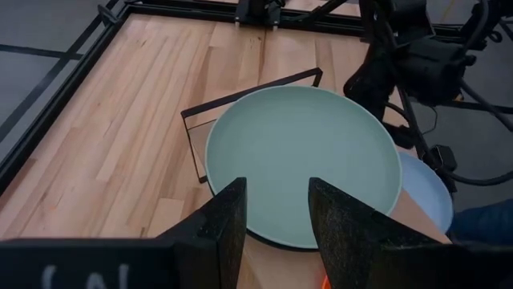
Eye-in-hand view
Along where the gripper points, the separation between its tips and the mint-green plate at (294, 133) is 19.8 centimetres.
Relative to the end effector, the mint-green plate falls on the right.
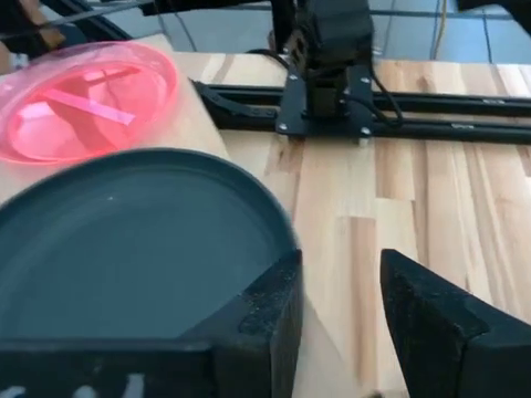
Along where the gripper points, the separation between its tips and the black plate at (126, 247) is 9.2 centimetres.
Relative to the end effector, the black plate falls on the left.
